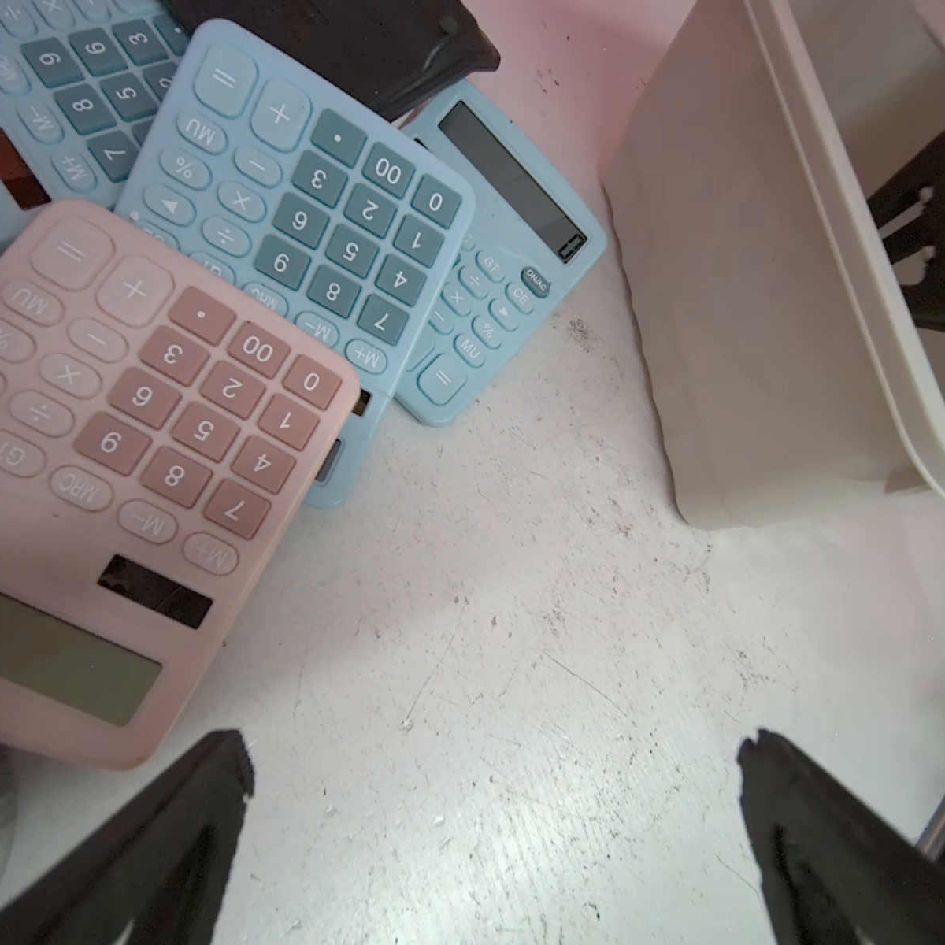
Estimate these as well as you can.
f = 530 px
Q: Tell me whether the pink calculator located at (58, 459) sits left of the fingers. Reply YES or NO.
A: YES.
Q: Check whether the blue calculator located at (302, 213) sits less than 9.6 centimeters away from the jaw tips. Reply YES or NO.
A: NO.
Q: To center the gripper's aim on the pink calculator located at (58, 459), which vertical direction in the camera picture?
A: Up.
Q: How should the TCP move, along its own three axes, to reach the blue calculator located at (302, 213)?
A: 7.3 centimeters left, 7.7 centimeters up, 16.5 centimeters forward.
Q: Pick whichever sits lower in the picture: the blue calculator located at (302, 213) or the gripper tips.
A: The gripper tips.
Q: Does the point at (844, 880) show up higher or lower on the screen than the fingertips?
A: Lower.
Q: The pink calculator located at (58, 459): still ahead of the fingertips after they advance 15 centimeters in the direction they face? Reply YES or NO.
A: NO.
